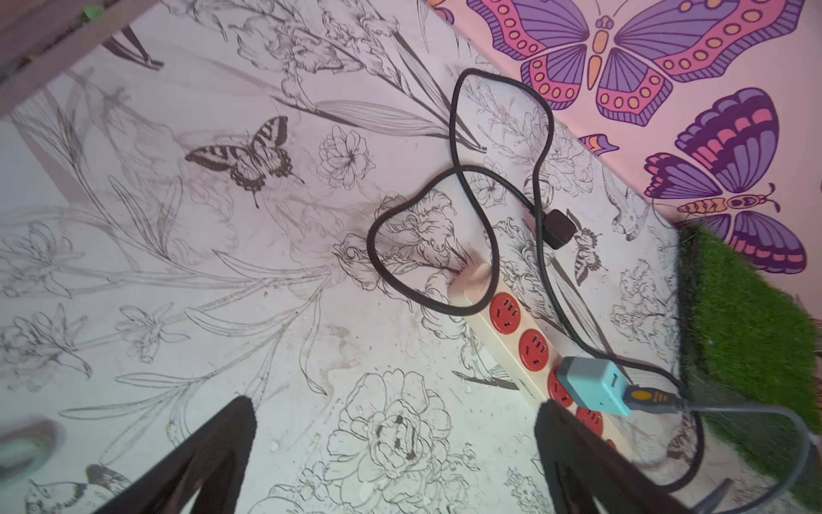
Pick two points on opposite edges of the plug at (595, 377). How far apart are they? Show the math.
Physical span ≈ 4.8 cm
Edges: (591, 410), (598, 359)
Span in the image = sqrt((598 - 591)^2 + (410 - 359)^2) = 51 px
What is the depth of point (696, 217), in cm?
49.5
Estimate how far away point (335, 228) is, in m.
0.267
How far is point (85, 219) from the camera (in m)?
0.201
